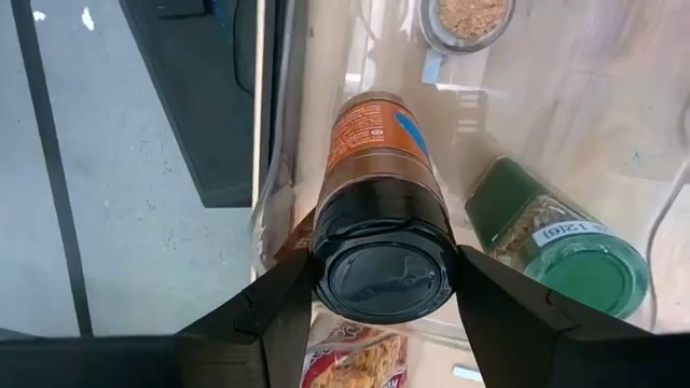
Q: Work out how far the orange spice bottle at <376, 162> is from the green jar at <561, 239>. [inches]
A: 2.7 inches
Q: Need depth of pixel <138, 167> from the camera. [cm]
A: 120.0 centimetres
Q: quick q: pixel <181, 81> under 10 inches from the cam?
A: nope
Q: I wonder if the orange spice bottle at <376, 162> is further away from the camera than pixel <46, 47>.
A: nope
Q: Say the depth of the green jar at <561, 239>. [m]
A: 0.116 metres
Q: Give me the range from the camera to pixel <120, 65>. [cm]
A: 106.4 centimetres
